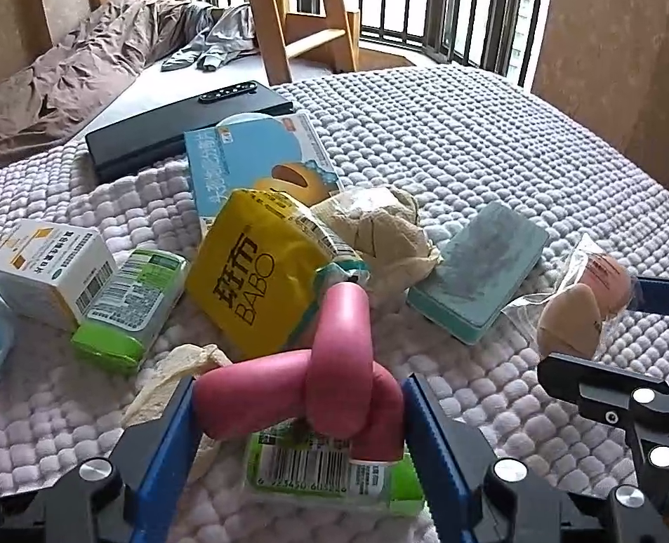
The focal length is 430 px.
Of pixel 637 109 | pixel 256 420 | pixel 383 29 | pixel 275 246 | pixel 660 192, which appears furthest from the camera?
pixel 383 29

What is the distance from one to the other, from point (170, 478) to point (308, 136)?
0.210 metres

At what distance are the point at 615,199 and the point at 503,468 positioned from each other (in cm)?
29.4

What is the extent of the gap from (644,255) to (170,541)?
30.8 cm

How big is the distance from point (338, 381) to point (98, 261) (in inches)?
5.52

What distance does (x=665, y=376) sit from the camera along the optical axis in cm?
17.4

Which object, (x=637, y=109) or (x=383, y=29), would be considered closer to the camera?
(x=637, y=109)

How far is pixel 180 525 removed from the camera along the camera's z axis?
5.00 inches

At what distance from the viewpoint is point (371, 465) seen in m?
0.132

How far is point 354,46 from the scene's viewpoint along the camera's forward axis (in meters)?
1.426

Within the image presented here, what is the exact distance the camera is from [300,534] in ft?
0.423

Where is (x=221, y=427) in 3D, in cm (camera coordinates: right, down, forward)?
(-2.7, 3.8, 9.7)

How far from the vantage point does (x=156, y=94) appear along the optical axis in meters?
1.334

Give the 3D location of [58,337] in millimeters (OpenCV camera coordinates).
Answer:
(-134, 31, 178)

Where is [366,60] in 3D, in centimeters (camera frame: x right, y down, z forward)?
(16.3, -98.7, 185.7)

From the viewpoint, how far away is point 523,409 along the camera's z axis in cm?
16.4

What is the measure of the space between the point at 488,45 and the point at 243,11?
99.3 centimetres

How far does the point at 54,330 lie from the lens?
0.181m

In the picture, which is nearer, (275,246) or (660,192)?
(275,246)

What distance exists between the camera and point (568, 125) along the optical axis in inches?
14.12

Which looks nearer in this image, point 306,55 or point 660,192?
point 660,192

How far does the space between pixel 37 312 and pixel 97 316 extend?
42 mm

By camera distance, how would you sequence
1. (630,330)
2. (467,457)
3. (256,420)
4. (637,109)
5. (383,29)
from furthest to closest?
(383,29), (637,109), (630,330), (256,420), (467,457)
